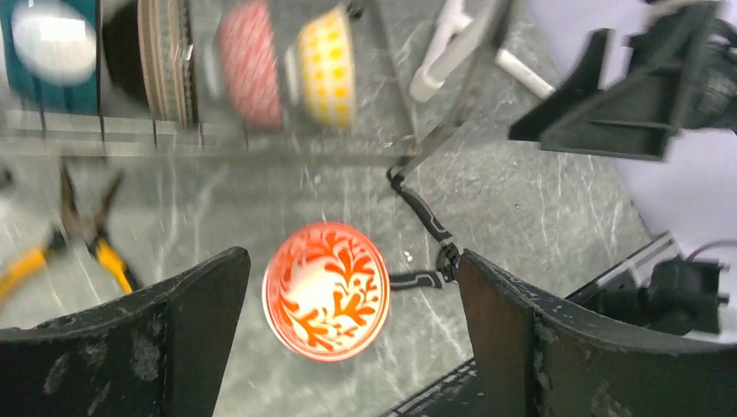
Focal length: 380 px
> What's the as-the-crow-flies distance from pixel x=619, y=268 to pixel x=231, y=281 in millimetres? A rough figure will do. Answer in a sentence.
That's roughly 676 mm.
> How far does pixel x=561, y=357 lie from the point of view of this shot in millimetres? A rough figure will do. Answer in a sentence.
The depth is 69 mm.
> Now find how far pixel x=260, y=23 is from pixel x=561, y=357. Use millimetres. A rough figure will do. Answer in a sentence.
The distance is about 303 mm.
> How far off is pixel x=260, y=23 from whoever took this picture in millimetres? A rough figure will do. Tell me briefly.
288 mm from the camera.
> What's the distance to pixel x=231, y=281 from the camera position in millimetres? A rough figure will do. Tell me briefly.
Close to 129 mm.
